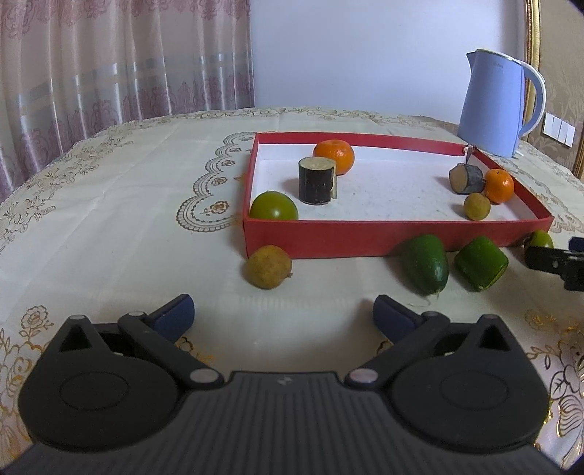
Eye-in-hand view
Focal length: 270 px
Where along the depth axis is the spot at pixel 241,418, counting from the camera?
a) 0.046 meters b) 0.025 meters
a
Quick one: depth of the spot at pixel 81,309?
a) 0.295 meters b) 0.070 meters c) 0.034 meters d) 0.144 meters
d
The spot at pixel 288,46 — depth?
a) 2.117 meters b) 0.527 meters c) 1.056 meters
c
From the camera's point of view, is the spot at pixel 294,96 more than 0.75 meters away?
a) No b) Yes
b
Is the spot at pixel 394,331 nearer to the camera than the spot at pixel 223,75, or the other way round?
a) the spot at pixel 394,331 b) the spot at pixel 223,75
a
